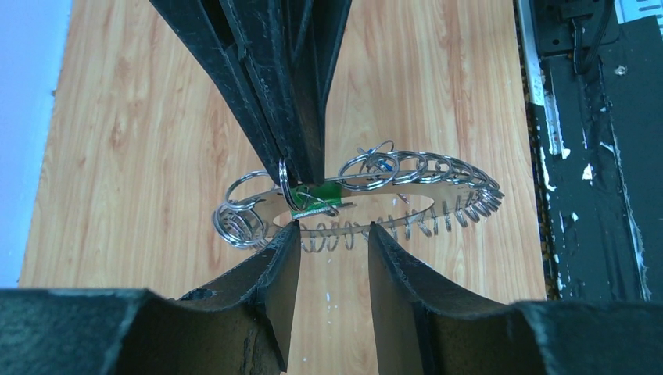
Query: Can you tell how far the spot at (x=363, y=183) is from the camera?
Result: 0.139m
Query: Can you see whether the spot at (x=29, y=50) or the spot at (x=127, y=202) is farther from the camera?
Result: The spot at (x=29, y=50)
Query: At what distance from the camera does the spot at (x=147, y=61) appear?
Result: 0.522m
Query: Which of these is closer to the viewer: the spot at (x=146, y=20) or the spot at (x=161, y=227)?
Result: The spot at (x=161, y=227)
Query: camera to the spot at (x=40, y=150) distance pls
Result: 0.557m
